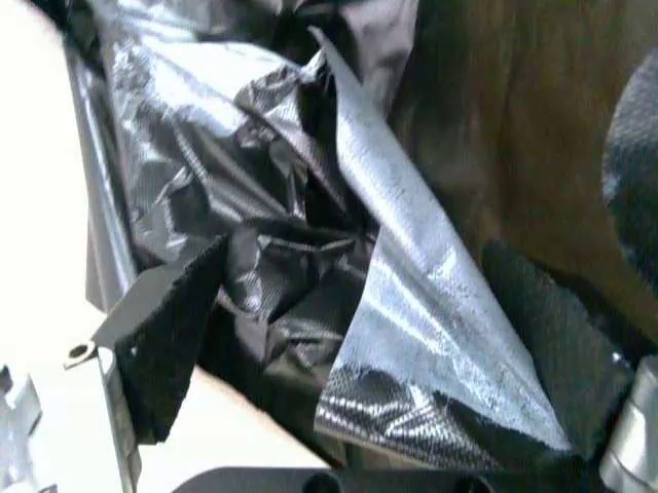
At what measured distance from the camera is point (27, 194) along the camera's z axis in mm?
180

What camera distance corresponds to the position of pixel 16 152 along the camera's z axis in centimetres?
18.1

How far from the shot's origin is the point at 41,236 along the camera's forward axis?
7.02 inches

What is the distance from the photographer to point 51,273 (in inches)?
6.98
